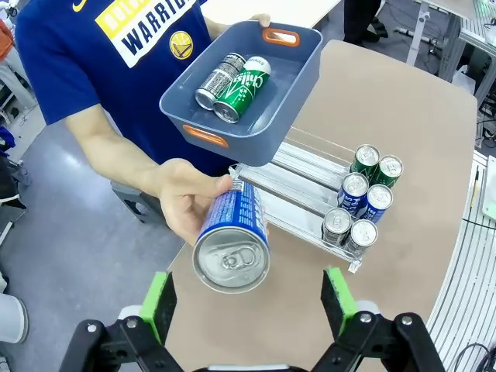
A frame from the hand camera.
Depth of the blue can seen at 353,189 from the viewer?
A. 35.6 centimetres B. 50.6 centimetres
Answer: B.
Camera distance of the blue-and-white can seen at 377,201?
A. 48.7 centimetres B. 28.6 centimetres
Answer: A.
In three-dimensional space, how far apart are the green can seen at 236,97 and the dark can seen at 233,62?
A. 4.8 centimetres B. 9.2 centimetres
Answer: B.
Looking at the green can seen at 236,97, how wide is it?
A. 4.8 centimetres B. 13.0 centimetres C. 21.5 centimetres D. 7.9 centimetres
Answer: A.
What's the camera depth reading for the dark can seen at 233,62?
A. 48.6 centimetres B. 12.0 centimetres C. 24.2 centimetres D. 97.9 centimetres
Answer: A.
